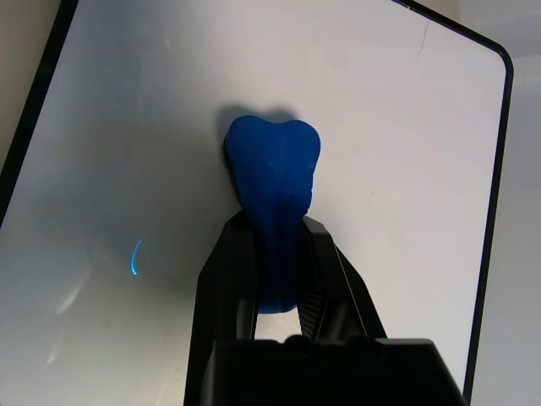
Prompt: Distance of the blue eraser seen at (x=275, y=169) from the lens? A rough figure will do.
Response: Maybe 13 centimetres.

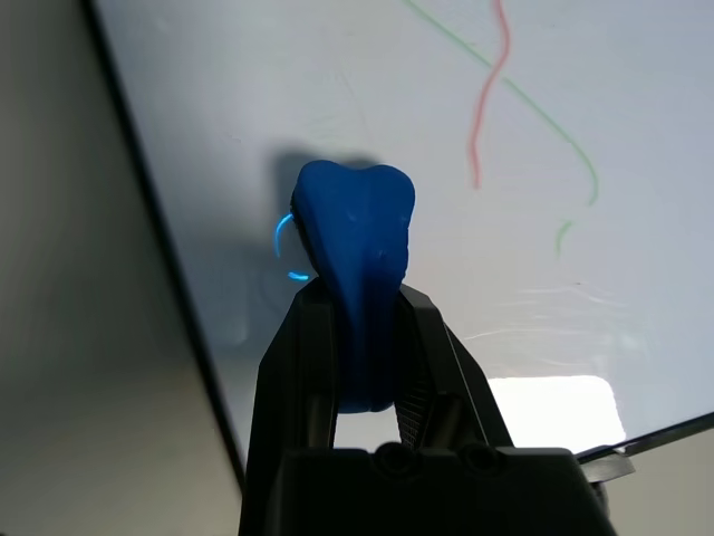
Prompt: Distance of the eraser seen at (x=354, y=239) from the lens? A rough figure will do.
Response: Maybe 13 centimetres.

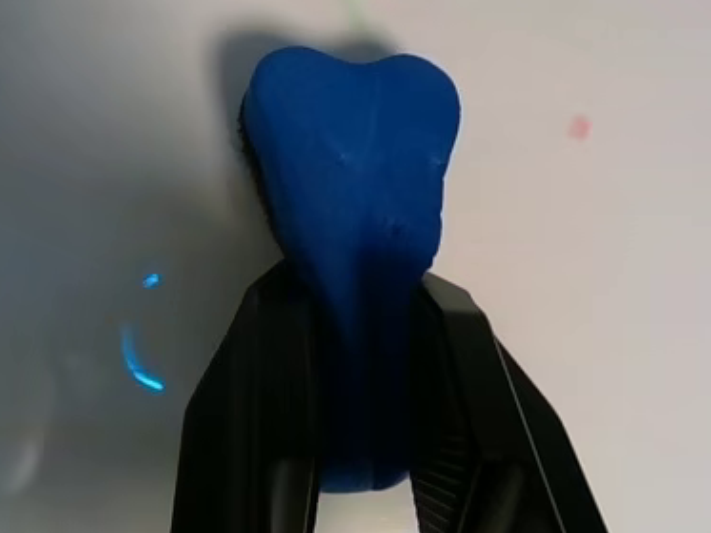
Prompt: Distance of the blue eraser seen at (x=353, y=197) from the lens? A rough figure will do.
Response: Maybe 12 centimetres.

